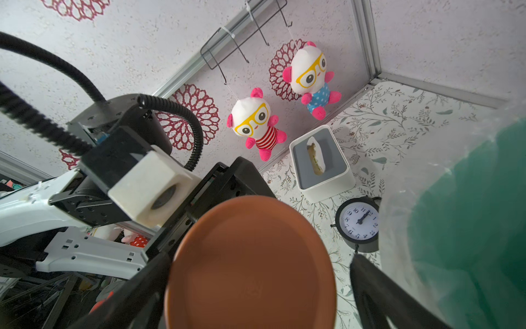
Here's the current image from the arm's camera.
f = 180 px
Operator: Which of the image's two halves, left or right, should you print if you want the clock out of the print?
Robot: left
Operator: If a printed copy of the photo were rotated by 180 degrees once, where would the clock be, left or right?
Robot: left
